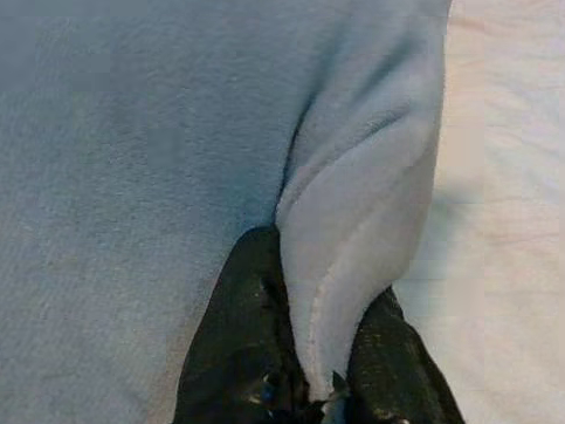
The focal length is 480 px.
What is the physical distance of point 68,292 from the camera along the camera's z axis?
8.9 centimetres

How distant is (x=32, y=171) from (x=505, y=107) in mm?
413

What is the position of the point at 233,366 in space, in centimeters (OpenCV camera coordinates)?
(-0.6, 2.0, 6.2)

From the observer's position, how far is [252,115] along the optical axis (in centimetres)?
9.5

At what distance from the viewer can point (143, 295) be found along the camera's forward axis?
3.58 inches

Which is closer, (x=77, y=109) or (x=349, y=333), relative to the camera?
(x=349, y=333)

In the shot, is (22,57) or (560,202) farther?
(560,202)

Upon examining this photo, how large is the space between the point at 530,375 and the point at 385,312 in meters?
0.212

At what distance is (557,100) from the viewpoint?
413 millimetres

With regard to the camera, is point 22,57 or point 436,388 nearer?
point 436,388

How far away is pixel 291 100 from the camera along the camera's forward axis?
94 mm

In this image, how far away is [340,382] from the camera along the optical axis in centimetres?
6.4

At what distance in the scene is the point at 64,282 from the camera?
0.295 ft

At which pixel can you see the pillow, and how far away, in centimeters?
[365, 210], 7.7 centimeters

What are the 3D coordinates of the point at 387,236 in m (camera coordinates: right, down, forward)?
(0.017, 0.004, 0.077)

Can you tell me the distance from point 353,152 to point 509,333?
21.7 cm

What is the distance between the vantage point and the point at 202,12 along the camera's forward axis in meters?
0.094

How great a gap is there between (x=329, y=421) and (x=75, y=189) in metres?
0.065
